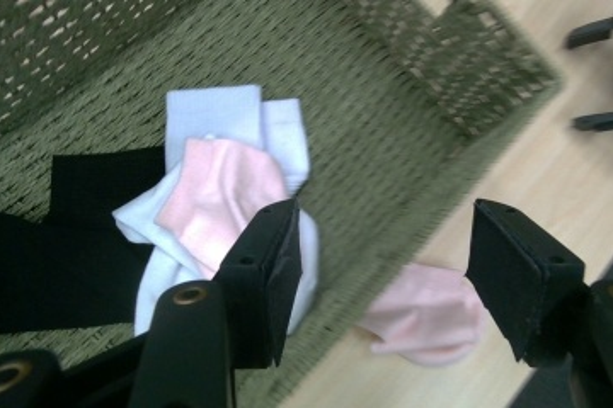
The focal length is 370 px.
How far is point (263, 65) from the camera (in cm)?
30.4
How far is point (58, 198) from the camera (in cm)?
25.4
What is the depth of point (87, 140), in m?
0.270
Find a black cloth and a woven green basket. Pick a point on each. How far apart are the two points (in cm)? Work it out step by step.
Black cloth: pixel (65, 262), depth: about 24.0 cm
Woven green basket: pixel (419, 87), depth: about 33.0 cm
Gap across the image: about 28.6 cm
Depth gap = 33.0 - 24.0 = 9.0 cm
Straight-line distance = sqrt(gap across the image^2 + depth gap^2) = sqrt(28.6^2 + 9.0^2) = 30.0 cm
